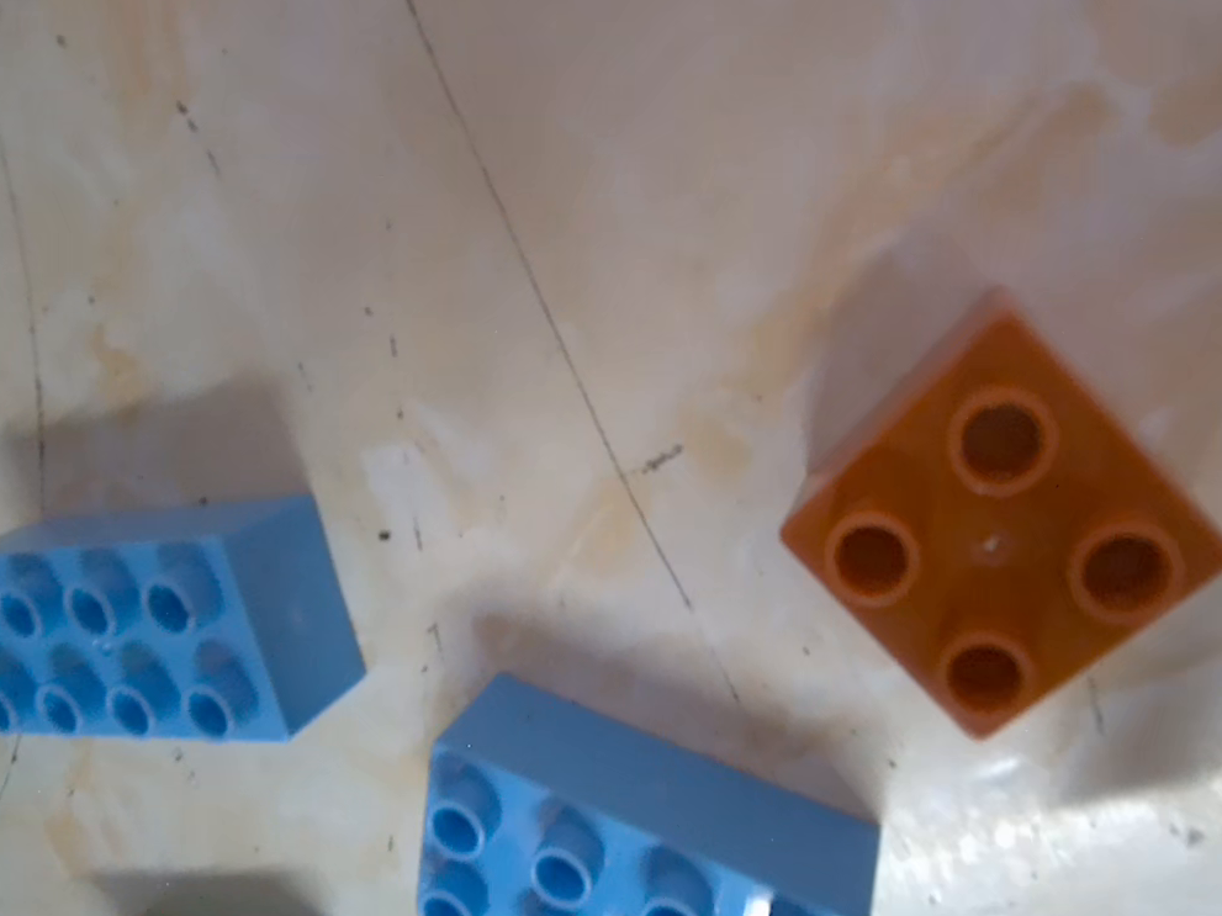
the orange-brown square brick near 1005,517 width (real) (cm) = 3.1
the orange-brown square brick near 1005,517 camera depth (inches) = 3.2
